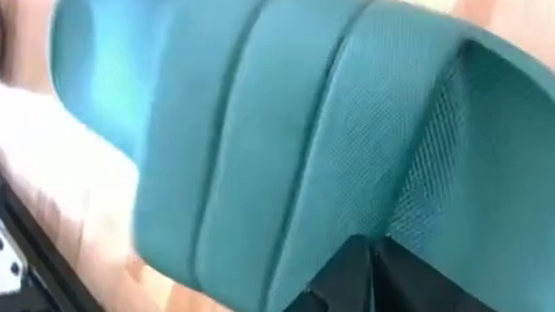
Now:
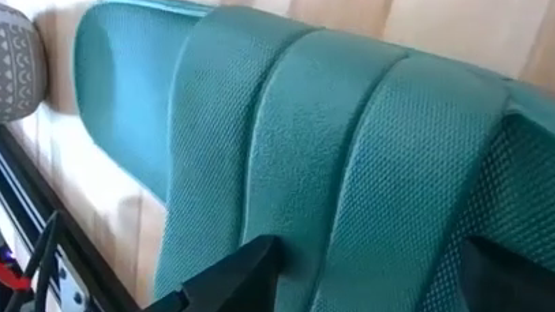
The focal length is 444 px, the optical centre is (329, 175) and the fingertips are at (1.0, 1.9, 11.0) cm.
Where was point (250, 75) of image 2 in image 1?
[236, 22]
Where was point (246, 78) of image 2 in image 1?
[232, 24]
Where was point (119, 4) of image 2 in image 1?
out of view
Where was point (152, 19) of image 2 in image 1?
out of view
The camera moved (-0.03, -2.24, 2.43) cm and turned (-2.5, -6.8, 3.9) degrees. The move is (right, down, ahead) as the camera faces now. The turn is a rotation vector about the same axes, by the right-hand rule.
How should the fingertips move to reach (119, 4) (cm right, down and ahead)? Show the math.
Match in image 1: out of view, so can't triangulate
Depth by eye ≈ 18.6 cm
Right of the camera ≈ -8.9 cm
Down from the camera ≈ -7.3 cm
Offset = (right, down, depth) − fingertips = (-8.9, -7.3, 18.6) − (1.0, 1.9, 11.0) = (-9.9, -9.2, 7.6) cm
Is that point where the fingertips would close? no
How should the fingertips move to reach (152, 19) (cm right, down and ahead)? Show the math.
Match in image 1: out of view, so can't triangulate
Depth by eye ≈ 17.6 cm
Right of the camera = (x − centre x) × depth / focal length = (152 − 329) × 17.6 / 444 = -7.0 cm
Down from the camera = (y − centre y) × depth / focal length = (19 − 175) × 17.6 / 444 = -6.2 cm
Offset = (right, down, depth) − fingertips = (-7.0, -6.2, 17.6) − (1.0, 1.9, 11.0) = (-8.0, -8.1, 6.6) cm
Is that point where the fingertips would close? no
